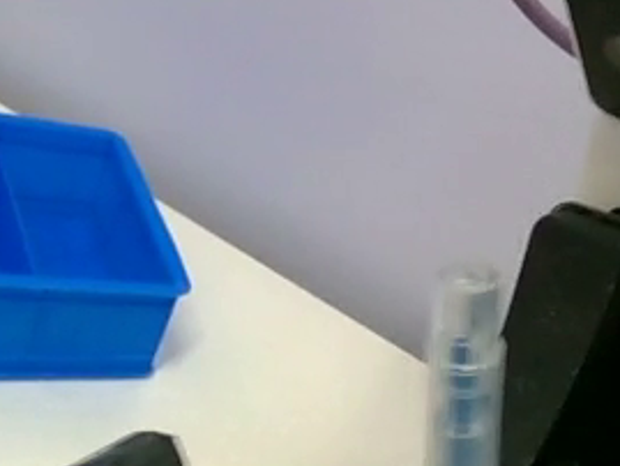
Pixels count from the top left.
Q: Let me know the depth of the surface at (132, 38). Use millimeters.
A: 861 millimeters
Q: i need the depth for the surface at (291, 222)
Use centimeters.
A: 85.9 centimeters
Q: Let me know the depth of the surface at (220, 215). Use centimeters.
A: 88.9 centimeters
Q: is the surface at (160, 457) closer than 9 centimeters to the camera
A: No
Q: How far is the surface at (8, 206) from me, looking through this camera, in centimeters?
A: 68.6 centimeters
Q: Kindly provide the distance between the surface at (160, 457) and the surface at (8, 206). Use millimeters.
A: 572 millimeters
